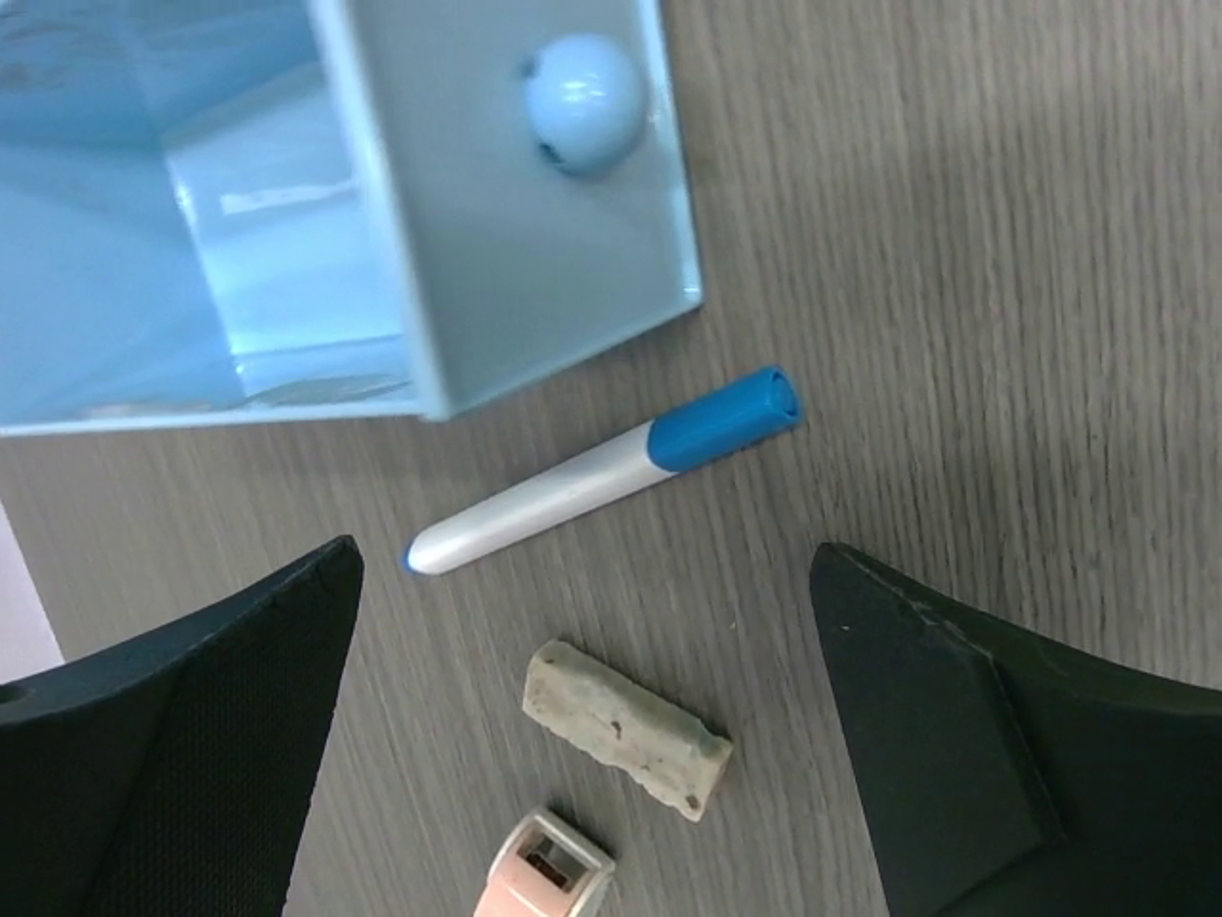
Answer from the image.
Q1. How much does the blue cap measure along its longest side in mm? Leave out the unit.
A1. 32

Q2. In the actual world, the light blue bin @ (256, 234) is how far from the blue cap @ (757, 405) in mm? Leave out the unit.
A2. 156

Q3. I need the width of the blue cap. I need it in mm. Leave out the unit.
A3. 12

Q4. Given the blue cap and the light blue bin, return the one closer to the camera.
A4. blue cap

